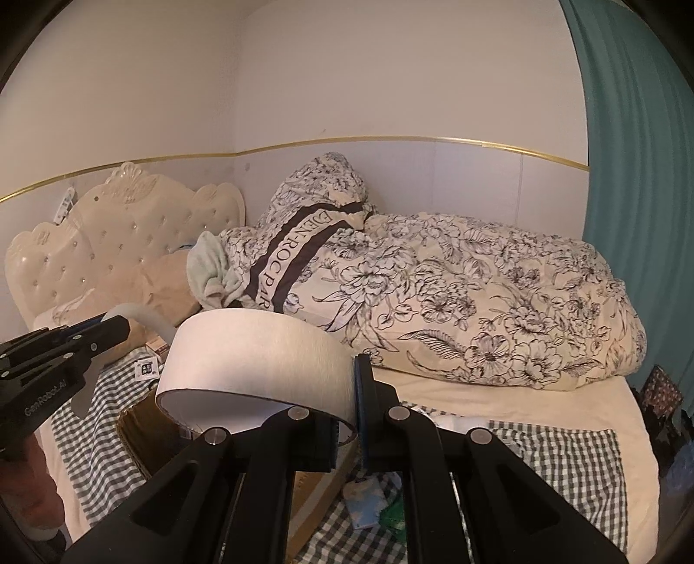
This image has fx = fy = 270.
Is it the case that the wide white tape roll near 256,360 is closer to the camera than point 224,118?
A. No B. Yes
B

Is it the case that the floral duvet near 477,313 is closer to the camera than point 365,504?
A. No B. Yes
A

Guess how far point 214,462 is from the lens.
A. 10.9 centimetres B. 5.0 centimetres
B

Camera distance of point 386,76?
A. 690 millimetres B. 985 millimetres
B

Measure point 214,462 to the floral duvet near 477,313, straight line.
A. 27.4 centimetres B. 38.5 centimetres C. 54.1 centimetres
C

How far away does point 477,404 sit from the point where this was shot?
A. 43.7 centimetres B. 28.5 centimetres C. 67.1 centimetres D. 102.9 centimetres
A

